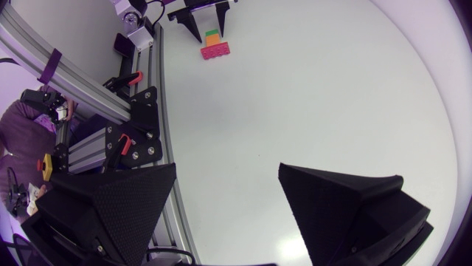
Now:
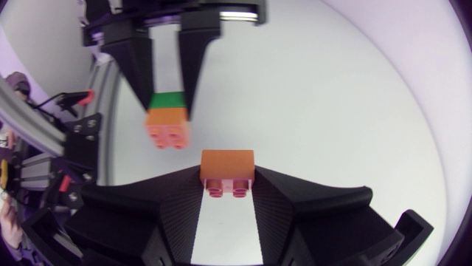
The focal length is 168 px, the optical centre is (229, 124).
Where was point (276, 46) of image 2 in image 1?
[290, 19]
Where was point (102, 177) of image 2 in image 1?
[163, 133]
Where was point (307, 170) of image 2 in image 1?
[322, 113]
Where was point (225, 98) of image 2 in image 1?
[254, 64]
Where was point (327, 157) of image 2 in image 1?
[338, 104]
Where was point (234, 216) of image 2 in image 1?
[269, 149]
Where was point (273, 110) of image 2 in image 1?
[292, 70]
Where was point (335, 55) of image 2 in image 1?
[343, 23]
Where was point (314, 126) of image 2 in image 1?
[325, 81]
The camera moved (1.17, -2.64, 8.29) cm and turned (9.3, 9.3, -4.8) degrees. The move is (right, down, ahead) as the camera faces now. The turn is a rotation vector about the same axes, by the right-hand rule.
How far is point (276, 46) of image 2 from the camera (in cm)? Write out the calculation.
In image 1: (290, 19)
Lens distortion: too large to triangulate
Estimated depth ~ 35.8 cm
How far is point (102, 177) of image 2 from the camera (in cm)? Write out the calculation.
In image 1: (163, 133)
Lens distortion: too large to triangulate
Estimated depth ~ 18.3 cm
